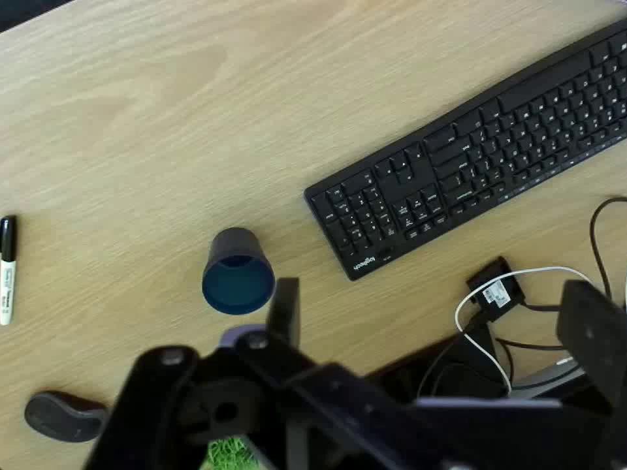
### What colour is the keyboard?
Black

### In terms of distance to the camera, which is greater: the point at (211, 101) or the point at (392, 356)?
The point at (392, 356)

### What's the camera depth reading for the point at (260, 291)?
Approx. 53.3 cm

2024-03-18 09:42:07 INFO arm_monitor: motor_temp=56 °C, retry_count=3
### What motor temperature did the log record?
56 °C

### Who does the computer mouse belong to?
Can't tell from the photo

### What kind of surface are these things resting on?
A light wood-grain tabletop

